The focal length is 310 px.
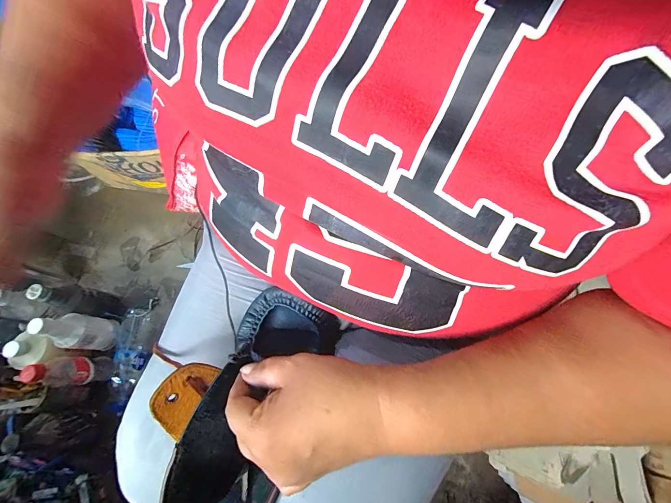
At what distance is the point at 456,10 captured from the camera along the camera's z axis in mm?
107

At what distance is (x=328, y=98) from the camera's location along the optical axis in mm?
122

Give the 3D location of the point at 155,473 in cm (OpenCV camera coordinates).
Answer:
(-15.4, 18.9, 26.6)

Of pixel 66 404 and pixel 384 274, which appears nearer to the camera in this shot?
pixel 384 274

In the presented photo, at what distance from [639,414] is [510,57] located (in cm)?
18.8

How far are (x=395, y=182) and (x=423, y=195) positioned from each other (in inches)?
0.49

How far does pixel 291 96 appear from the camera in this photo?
0.13m

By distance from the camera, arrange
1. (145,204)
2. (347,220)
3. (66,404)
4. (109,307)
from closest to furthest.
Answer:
(347,220) < (66,404) < (109,307) < (145,204)

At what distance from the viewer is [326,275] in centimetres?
20.0

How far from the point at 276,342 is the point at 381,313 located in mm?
129

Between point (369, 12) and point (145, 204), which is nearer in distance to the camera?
point (369, 12)

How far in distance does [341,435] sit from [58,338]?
26.35 inches

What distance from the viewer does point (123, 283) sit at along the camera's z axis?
2.535 ft

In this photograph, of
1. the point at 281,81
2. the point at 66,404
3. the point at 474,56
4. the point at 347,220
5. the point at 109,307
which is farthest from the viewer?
the point at 109,307

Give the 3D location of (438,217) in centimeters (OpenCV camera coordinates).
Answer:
(4.2, -1.4, 12.7)

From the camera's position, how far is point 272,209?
0.19 meters

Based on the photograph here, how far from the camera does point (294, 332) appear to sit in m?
0.29

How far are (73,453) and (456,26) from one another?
0.86 m

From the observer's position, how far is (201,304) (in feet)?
0.99

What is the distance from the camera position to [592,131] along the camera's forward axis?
4.06 inches

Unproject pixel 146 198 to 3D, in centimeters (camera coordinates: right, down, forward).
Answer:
(-50.2, -14.0, 82.7)

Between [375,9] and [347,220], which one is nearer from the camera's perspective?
[375,9]

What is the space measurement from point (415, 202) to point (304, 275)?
102mm
